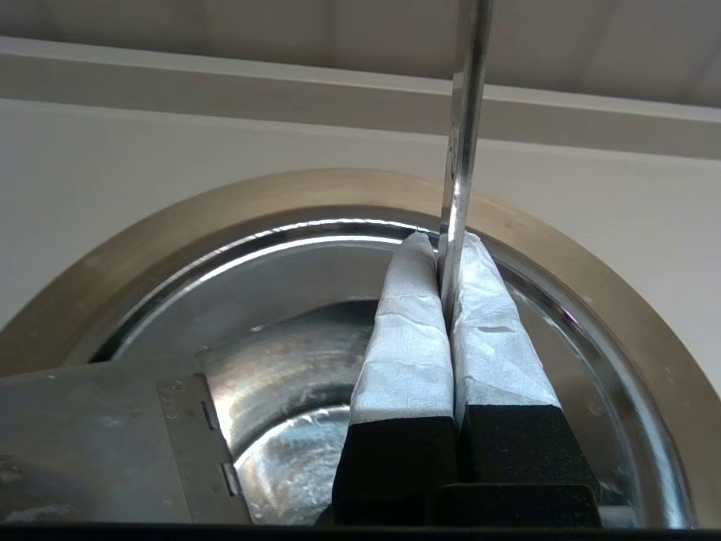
- how far apart the spot at (366, 180) and the spot at (568, 376)
[inches] Digits only.
= 5.3
- How far is the spot at (354, 228) from me, looking through this camera? [inches] Digits only.
= 9.3
- Depth of the spot at (400, 205) minus depth of the spot at (568, 376)? [inches] Digits only.
= 1.6
